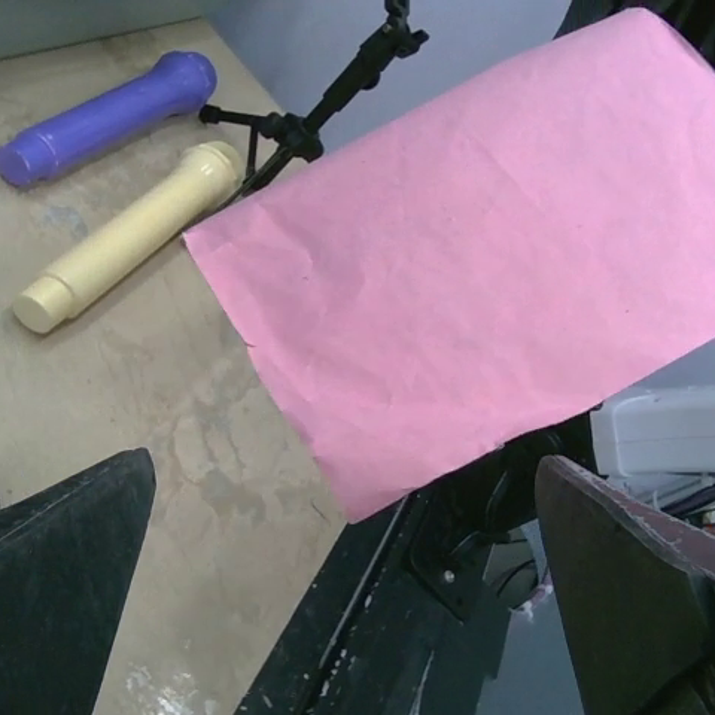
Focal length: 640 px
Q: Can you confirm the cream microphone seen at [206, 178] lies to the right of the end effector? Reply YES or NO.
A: NO.
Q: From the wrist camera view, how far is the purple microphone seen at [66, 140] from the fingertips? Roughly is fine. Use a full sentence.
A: The straight-line distance between the gripper tips and the purple microphone seen at [66, 140] is 367 millimetres.
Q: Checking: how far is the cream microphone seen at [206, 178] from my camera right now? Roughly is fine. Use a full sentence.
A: Measured from the camera, the cream microphone seen at [206, 178] is 476 millimetres away.
